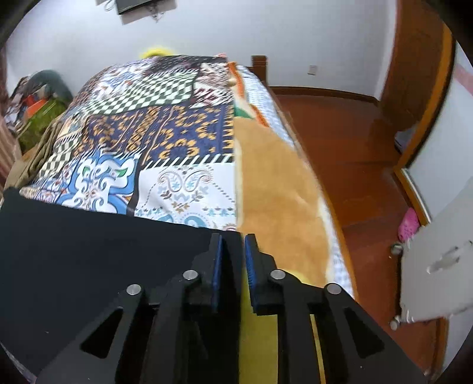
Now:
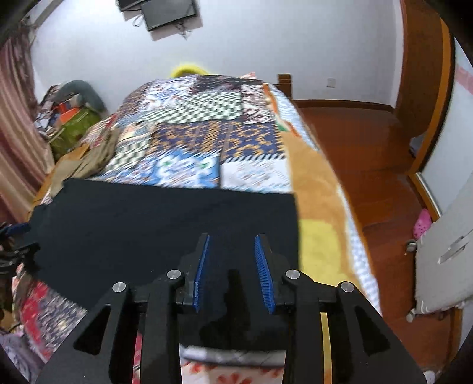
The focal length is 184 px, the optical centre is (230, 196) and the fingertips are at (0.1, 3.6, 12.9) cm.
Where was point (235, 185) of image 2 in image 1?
[150, 208]
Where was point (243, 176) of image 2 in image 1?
[164, 193]
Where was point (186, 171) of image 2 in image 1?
[97, 182]
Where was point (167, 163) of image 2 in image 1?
[85, 169]
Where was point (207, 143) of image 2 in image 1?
[135, 137]
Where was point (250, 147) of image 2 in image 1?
[184, 143]
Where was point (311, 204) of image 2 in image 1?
[270, 239]
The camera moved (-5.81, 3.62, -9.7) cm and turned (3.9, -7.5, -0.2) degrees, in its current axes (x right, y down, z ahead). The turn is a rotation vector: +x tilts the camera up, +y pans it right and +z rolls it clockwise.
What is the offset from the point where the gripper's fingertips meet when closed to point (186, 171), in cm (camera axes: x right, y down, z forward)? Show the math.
Same point in image 1: (97, 182)
Lens distortion: too large to triangulate
Depth ≈ 28.7 cm
Right of the camera ≈ -7.2 cm
Down from the camera ≈ -4.0 cm
Offset = (right, down, depth) − fingertips = (-7.2, -4.0, 28.7) − (0.1, 3.6, 12.9) = (-7.3, -7.6, 15.8) cm
Would closing now pinch that exact spot? no
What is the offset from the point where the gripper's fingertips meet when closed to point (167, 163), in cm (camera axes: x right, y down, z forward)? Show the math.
Same point in image 1: (85, 169)
Lens distortion: too large to triangulate
Depth ≈ 31.5 cm
Right of the camera ≈ -11.6 cm
Down from the camera ≈ -5.9 cm
Offset = (right, down, depth) − fingertips = (-11.6, -5.9, 31.5) − (0.1, 3.6, 12.9) = (-11.7, -9.5, 18.6) cm
Would closing now pinch that exact spot? no
